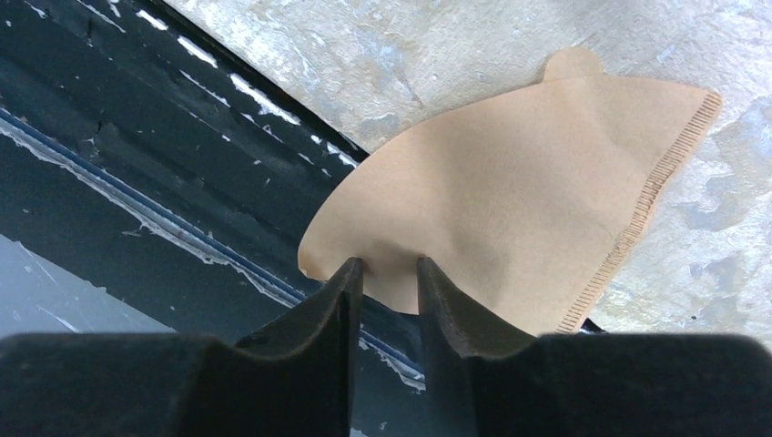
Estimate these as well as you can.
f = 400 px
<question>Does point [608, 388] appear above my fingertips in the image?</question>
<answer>no</answer>
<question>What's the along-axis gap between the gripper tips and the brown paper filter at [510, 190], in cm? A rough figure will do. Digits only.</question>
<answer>1</answer>
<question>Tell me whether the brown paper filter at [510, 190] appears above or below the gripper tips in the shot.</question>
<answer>above</answer>
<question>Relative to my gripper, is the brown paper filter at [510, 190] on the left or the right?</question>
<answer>right</answer>
